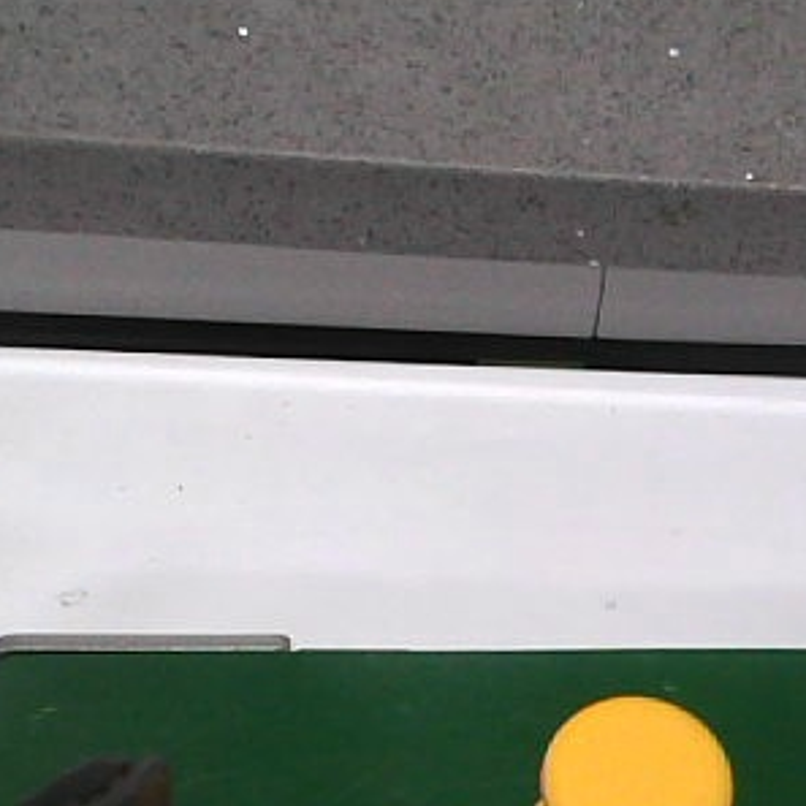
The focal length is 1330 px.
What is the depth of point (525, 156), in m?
0.466
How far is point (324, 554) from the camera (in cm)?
46.7
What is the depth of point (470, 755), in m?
0.346
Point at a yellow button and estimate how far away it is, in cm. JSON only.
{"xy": [639, 774], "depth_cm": 27.0}
